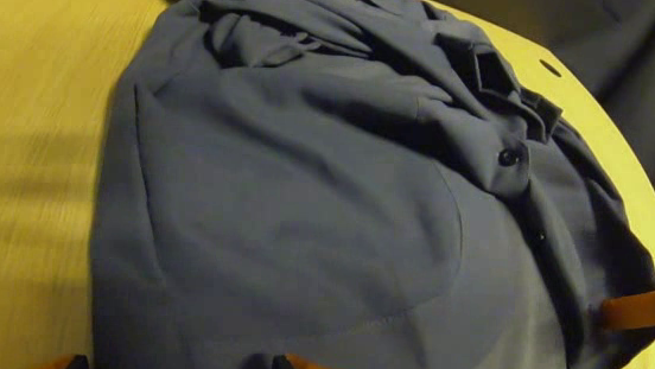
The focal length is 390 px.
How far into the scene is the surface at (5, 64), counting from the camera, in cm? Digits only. 19.8
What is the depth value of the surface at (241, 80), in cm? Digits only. 22.6
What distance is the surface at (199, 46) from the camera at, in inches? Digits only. 10.1
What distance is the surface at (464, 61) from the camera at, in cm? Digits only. 31.3
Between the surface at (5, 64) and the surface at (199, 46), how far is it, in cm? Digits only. 15.6
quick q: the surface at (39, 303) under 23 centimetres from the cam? yep
